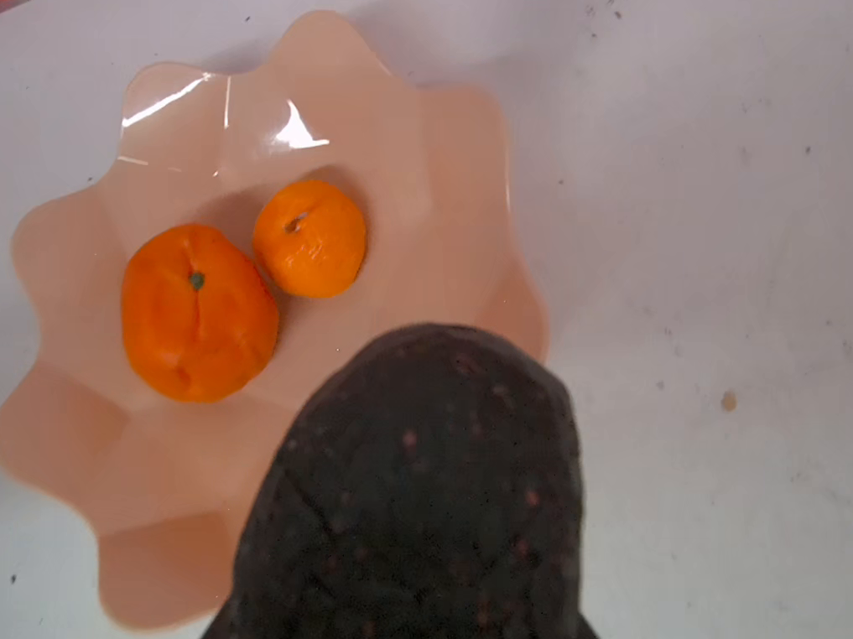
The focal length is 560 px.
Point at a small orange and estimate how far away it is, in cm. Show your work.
Position in the image: (200, 318)
Edges: (133, 256), (252, 375)
Size in pixels = √((252 - 133)² + (375 - 256)²) = 168 px
Physical size ≈ 7.2 cm
Distance = focal length × physical size / size in pixels = 560 × 7.2 / 168 = 24.0 cm
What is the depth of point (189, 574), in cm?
22.6
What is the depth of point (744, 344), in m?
0.245
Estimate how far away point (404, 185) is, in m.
0.281
